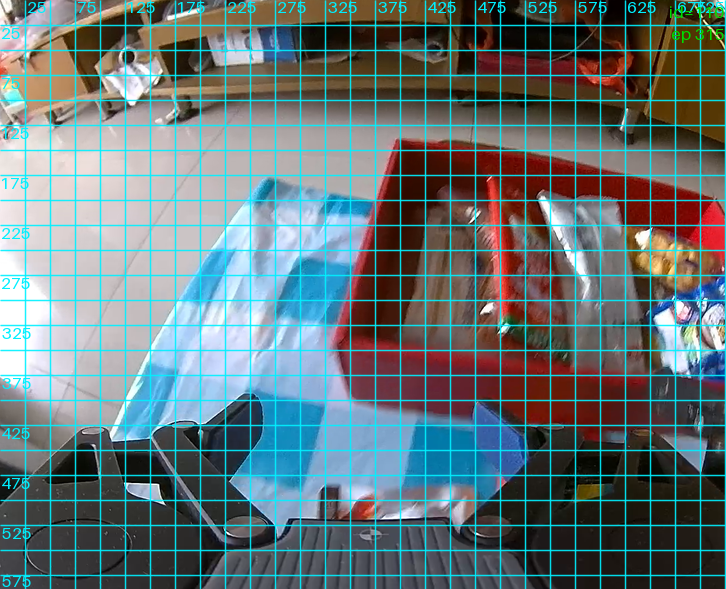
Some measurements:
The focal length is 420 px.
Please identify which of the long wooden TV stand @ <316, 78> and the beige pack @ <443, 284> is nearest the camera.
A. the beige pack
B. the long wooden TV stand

A

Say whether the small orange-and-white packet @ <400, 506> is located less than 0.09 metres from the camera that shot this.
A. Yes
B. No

B

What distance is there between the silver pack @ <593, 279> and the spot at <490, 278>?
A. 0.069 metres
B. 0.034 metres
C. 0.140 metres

A

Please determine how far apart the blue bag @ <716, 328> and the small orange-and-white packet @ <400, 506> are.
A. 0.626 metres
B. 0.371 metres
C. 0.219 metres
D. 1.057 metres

C

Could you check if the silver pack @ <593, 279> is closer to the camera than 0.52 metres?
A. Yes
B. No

A

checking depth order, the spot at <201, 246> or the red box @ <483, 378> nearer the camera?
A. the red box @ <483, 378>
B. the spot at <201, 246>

A

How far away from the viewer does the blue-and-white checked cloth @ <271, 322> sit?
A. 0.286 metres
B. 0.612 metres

A

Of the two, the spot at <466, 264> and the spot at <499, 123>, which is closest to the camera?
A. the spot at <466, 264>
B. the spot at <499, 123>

A

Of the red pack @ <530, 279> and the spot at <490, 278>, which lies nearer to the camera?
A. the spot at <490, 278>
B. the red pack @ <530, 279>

B

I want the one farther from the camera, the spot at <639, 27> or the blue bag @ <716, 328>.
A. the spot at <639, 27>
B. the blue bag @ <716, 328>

A

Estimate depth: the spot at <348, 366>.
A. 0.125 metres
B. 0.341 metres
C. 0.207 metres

C

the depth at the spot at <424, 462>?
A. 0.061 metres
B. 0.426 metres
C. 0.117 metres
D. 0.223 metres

D

